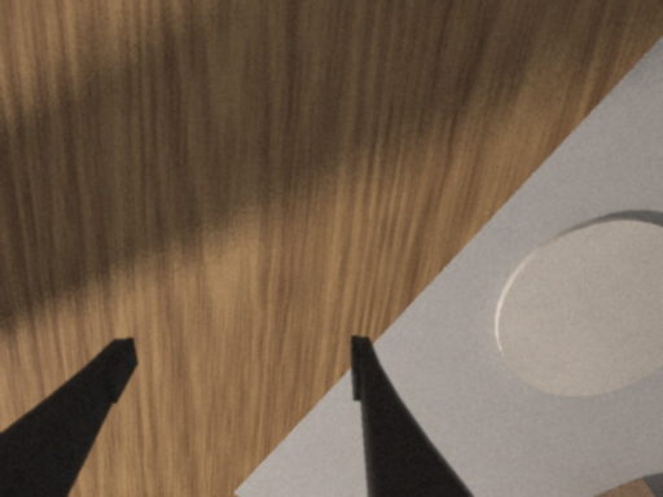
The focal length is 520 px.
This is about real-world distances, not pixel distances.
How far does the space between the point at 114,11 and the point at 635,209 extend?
21.3 centimetres

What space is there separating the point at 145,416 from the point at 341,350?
0.333 feet

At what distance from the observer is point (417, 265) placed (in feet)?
0.738

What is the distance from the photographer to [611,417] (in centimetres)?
26.4

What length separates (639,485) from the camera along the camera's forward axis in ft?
0.917

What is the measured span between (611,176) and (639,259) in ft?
0.130

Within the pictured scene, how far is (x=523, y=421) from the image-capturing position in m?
0.263

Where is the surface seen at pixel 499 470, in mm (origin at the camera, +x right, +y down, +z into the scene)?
(89, 117, 277)

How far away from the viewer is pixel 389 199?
0.695 ft

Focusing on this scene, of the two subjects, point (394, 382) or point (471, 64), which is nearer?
point (471, 64)

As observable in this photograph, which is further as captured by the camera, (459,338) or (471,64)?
(459,338)

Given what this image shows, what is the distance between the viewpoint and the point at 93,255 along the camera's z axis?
0.714 feet

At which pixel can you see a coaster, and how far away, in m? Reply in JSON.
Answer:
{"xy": [585, 308], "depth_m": 0.232}

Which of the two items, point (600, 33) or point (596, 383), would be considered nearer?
point (600, 33)

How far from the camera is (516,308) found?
0.755 feet

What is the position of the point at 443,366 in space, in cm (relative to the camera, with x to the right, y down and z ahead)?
(5.3, 5.6, 24.7)

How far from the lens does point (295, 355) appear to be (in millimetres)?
242

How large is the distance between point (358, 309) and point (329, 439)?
7.6 cm
